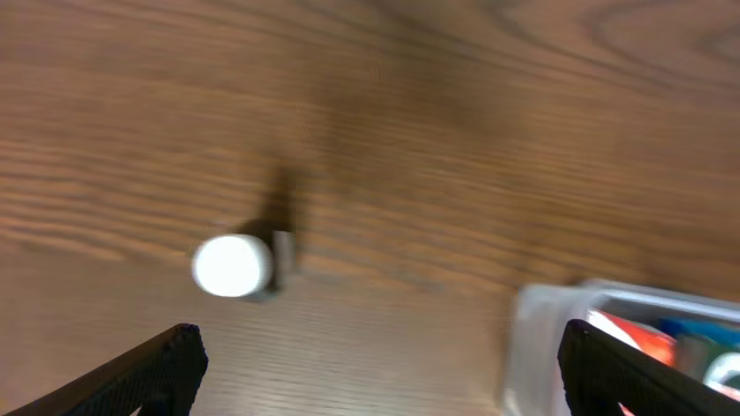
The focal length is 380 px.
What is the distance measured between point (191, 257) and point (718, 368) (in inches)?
14.69

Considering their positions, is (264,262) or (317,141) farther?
(317,141)

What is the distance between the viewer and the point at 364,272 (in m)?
0.294

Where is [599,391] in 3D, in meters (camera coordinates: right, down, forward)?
(0.049, 0.039, 0.080)

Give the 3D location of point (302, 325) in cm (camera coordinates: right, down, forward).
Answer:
(-5.4, 8.9, 28.6)

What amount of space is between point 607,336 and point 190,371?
0.096 metres

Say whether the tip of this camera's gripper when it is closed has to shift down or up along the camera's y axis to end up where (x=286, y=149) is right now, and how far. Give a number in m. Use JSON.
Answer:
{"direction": "up", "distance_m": 0.081}

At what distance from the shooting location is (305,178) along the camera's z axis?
29.8 centimetres

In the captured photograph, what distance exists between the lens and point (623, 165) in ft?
1.046

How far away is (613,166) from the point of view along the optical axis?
1.043 feet

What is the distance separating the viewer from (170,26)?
0.303m

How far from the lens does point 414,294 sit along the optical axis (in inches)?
11.60

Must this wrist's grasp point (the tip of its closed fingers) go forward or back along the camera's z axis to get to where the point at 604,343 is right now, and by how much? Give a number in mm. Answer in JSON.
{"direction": "back", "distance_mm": 17}

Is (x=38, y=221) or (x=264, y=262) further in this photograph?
(x=38, y=221)

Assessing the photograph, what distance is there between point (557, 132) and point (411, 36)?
14.9cm

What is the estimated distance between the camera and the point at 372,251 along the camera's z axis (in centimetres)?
29.6

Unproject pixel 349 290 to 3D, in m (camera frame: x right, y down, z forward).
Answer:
(-0.018, 0.063, 0.291)

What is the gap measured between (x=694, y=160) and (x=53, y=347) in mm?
537

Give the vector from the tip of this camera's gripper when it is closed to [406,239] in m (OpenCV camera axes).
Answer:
(0.027, -0.009, 0.203)

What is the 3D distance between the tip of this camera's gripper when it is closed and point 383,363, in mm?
210

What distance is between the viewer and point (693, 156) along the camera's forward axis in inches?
12.78

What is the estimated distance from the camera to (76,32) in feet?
0.974

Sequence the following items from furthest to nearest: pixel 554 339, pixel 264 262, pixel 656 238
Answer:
pixel 656 238 > pixel 554 339 > pixel 264 262

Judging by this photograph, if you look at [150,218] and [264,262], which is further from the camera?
[150,218]

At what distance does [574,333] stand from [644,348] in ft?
0.776

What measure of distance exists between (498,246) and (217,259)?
0.708 feet

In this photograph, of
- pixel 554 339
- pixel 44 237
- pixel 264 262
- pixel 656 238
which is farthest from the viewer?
pixel 656 238
